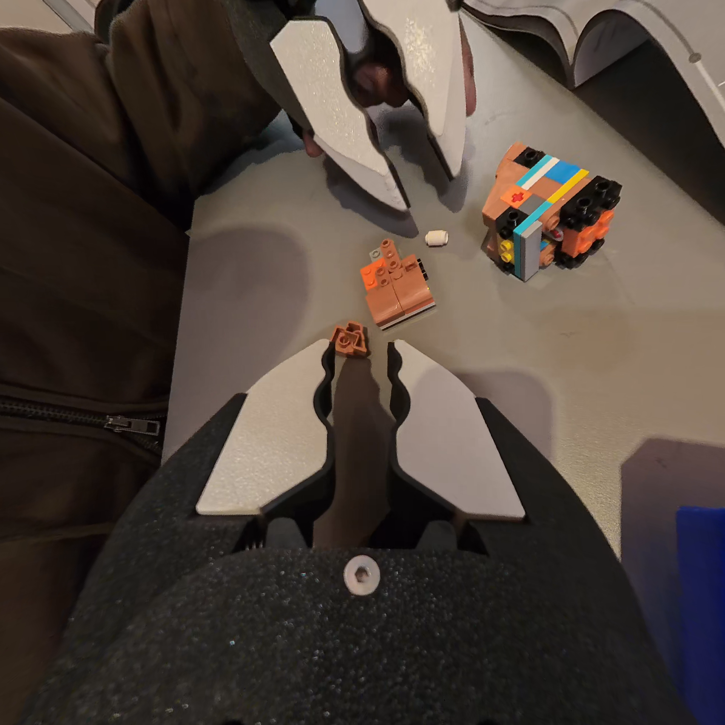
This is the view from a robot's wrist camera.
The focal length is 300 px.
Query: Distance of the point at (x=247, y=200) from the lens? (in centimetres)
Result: 27.9 centimetres
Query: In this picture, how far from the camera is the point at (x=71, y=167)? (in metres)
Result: 0.222 metres
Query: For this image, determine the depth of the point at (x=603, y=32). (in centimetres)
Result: 14.2 centimetres
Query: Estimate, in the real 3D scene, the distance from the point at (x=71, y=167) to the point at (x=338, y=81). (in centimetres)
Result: 22.1 centimetres
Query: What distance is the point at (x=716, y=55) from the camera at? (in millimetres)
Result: 105 millimetres
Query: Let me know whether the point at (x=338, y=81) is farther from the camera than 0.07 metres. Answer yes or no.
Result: yes
